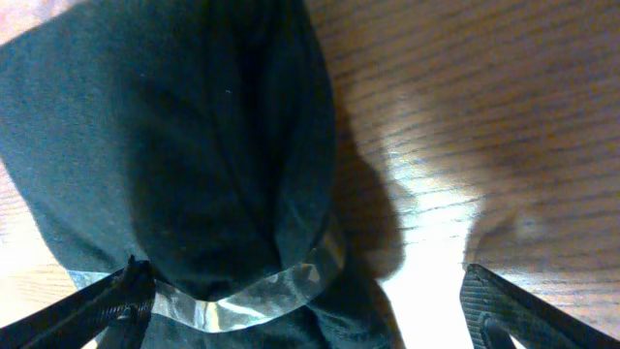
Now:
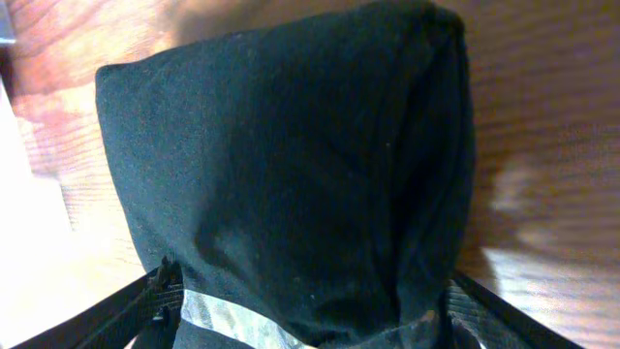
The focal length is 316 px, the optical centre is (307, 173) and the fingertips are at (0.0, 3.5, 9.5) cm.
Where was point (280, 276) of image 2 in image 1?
[152, 233]
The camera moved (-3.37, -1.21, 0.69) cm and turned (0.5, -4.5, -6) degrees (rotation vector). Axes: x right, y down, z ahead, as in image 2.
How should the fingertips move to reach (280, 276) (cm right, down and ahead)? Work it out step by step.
Same point in image 1: (152, 233)
Lens distortion: small
Without the rotation = (152, 233) rotated by (-0.5, 4.5, 6) degrees = (176, 219)
Parallax in x = 176 - 280 = -104 px
Pixels from centre = 176 - 307 = -131 px
Depth = (focal length * move right - pixels from centre * move ahead) / parallax = (316 * (-3.37) - (-131) * 0.69) / (-104) = (-1064.92 - (-90.39)) / (-104) = -974.53 / (-104) = 9.4 cm
Right of the camera = (x - centre x) * depth / focal length = (280 - 307) * 9.4 / 316 = -0.8 cm
Down from the camera = (y - centre y) * depth / focal length = (276 - 173) * 9.4 / 316 = 3.1 cm
From the fingertips = (right, down, depth) - fingertips = (-0.8, 3.1, 9.4) - (0.0, 3.5, 9.5) = (-0.8, -0.4, -0.1) cm
Between the fingers? yes
